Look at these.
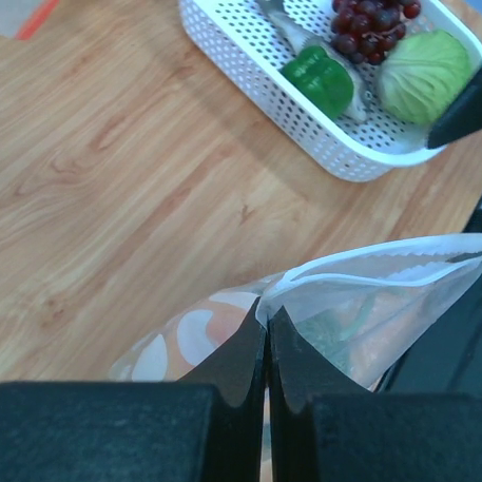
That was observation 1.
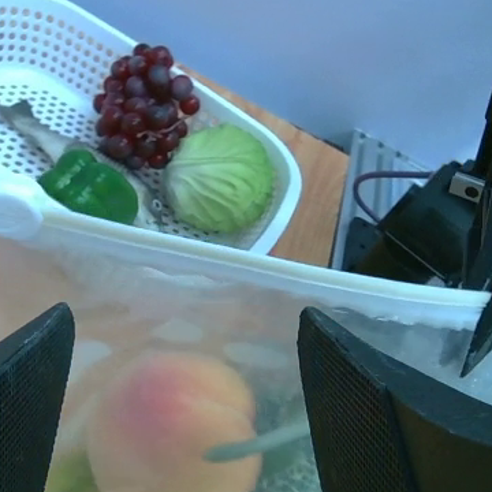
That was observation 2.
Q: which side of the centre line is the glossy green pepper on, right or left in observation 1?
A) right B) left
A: A
